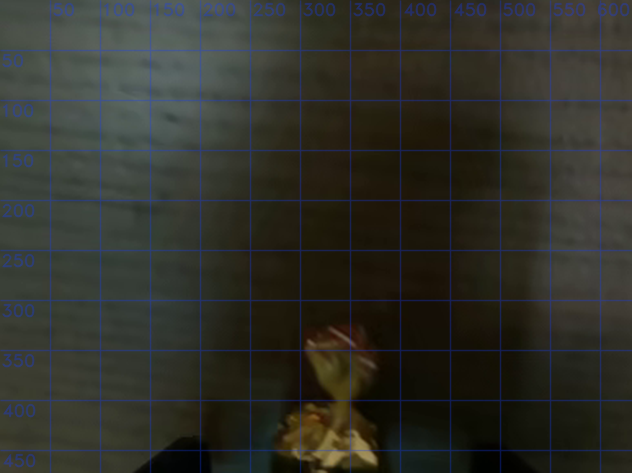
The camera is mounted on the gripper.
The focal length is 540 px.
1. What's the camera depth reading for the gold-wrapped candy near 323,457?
8.2 centimeters
